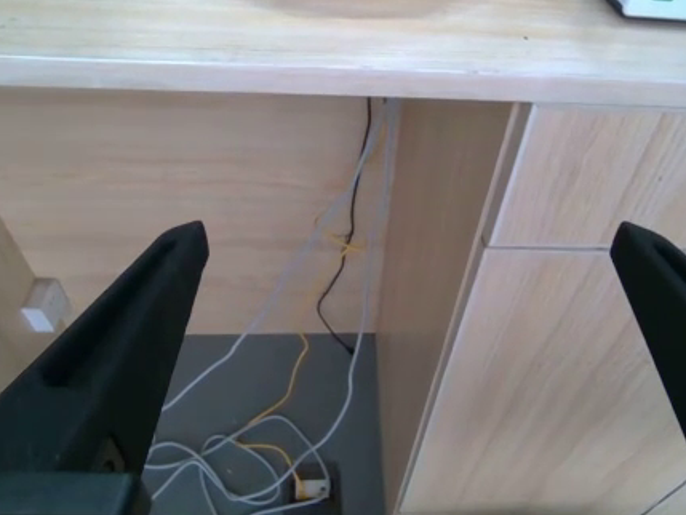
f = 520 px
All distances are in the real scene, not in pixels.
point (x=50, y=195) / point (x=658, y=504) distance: 1181 millimetres
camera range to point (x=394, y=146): 861 millimetres
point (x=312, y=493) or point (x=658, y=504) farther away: point (x=312, y=493)
